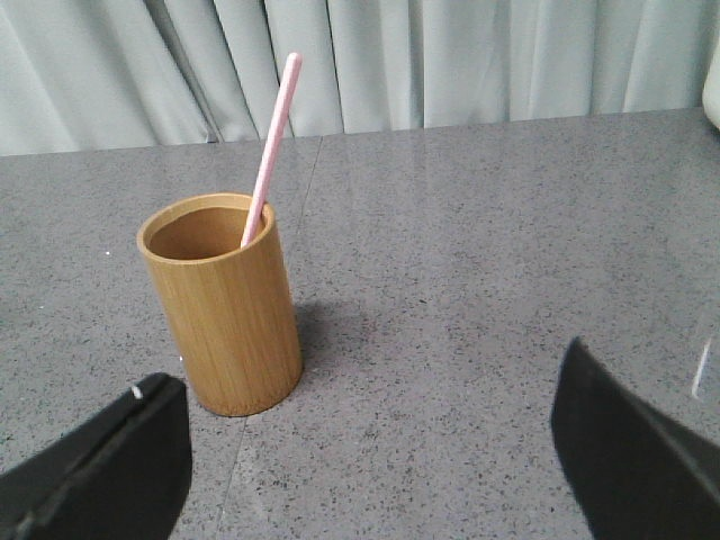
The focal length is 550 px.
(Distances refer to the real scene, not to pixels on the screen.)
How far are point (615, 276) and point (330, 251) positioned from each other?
251 mm

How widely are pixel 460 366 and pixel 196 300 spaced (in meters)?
0.191

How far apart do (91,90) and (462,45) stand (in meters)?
0.487

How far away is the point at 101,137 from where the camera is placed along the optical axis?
2.574 feet

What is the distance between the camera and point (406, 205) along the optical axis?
0.588m

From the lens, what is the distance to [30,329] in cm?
47.9

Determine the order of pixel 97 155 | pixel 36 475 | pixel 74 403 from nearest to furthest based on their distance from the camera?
pixel 36 475 → pixel 74 403 → pixel 97 155

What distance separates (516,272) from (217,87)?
1.528 feet

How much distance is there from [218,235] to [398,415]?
171 millimetres

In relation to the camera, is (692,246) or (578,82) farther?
(578,82)

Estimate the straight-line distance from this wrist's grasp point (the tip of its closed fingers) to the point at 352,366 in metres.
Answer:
0.294

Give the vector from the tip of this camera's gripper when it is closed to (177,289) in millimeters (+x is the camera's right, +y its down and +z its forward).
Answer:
(-105, -13, 199)

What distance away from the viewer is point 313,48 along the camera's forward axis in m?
0.690

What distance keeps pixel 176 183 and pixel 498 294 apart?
1.387 feet

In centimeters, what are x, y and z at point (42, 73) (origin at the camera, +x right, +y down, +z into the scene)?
(-41.1, -24.0, 73.1)

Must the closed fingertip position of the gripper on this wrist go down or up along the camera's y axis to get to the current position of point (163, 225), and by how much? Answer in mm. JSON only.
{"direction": "up", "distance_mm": 52}

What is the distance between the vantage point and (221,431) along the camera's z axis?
36.9 centimetres

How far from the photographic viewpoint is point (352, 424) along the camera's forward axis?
36.3 centimetres

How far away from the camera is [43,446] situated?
1.231 ft

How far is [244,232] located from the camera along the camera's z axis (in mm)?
350

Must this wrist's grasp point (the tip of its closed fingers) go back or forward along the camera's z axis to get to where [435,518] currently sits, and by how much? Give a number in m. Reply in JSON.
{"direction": "forward", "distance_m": 0.191}

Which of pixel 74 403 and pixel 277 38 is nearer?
pixel 74 403

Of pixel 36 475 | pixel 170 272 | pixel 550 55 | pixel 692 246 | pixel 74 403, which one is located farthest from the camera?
pixel 550 55

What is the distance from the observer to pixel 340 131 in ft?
2.492

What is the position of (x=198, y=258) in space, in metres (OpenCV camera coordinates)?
(-0.108, 0.001, 0.379)

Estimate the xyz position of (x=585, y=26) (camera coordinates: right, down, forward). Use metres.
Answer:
(0.268, -0.270, 0.655)

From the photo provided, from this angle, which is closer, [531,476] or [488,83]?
[531,476]
